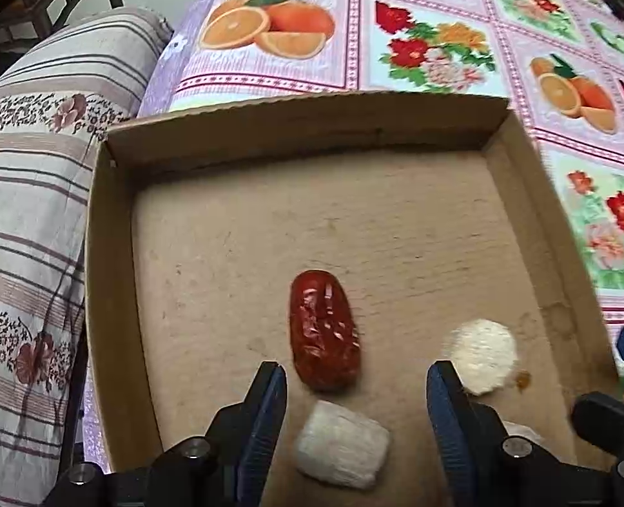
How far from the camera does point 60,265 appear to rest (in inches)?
14.99

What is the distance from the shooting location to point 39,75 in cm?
44.9

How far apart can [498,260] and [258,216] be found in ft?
0.41

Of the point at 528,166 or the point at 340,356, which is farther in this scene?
the point at 528,166

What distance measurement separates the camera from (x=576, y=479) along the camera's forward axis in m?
0.06

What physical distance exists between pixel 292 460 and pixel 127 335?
8.3 centimetres

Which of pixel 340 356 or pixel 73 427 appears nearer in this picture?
pixel 340 356

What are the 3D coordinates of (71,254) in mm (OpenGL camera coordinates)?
(-276, 2, -394)

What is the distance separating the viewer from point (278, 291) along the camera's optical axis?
6.74 inches

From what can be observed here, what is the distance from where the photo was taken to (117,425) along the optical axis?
0.389ft

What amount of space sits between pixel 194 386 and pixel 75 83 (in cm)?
49.5

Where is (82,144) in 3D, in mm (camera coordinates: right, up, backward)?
(-286, 135, -419)

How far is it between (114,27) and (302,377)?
0.61 metres

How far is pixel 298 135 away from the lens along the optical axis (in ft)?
0.60

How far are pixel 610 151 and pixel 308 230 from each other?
243 millimetres

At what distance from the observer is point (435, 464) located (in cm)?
15.1

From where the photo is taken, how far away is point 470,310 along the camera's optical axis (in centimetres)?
17.9

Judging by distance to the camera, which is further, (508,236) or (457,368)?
(508,236)

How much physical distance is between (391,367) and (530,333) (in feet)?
0.26

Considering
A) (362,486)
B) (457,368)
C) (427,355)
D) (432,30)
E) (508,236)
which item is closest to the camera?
(362,486)

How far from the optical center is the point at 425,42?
0.25m

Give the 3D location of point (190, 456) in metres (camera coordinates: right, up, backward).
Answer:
(-0.027, -0.043, -0.075)

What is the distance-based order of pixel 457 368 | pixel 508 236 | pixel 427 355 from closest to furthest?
pixel 457 368
pixel 427 355
pixel 508 236
